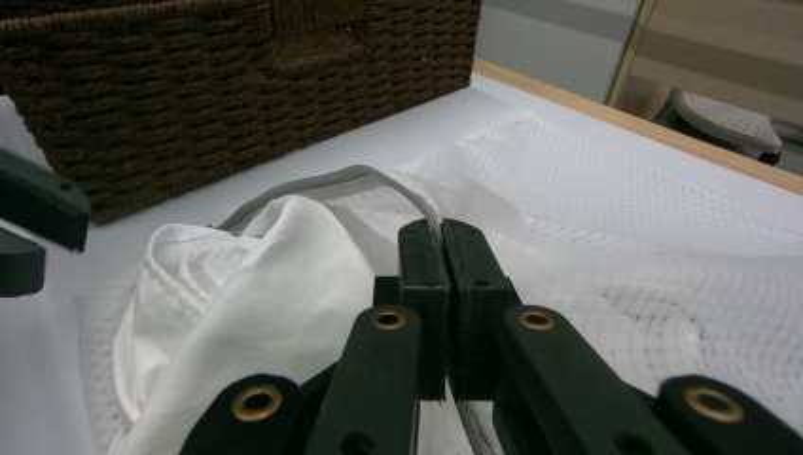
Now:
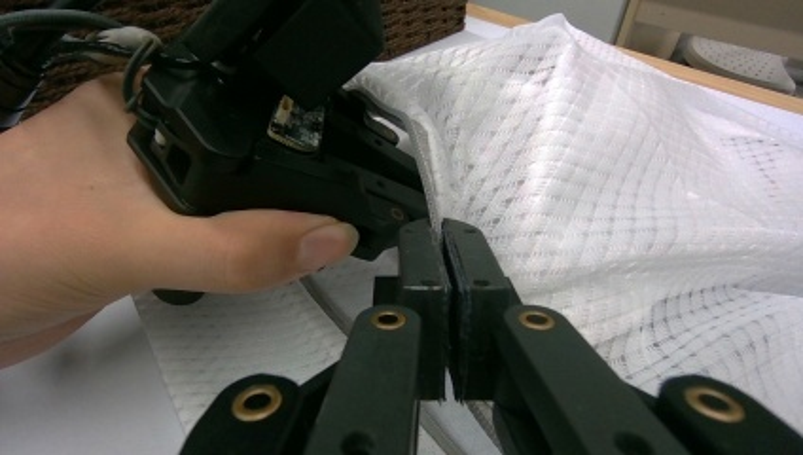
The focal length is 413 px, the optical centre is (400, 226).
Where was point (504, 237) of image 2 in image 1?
hidden
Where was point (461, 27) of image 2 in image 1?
[467, 83]
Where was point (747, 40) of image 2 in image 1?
[734, 99]
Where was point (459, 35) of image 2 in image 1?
[465, 90]
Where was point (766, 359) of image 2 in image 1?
hidden
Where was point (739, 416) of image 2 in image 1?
on the gripper
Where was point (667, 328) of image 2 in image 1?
hidden
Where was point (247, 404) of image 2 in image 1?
on the gripper
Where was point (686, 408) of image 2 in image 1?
on the gripper
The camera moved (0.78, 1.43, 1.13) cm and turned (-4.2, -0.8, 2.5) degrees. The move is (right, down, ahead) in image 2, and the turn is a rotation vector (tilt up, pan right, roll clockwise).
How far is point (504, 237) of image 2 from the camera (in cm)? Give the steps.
Same point in image 1: hidden, so can't triangulate
Estimated depth: about 14.7 cm
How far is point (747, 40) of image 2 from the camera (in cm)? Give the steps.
Same point in image 1: (734, 99)
Lens distortion: small
Without the rotation = (734, 99) rotated by (4.2, 0.8, -2.5) degrees = (746, 48)
Parallax in y = 48 - 40 = 8 px, too small to triangulate
Estimated depth: about 108.6 cm
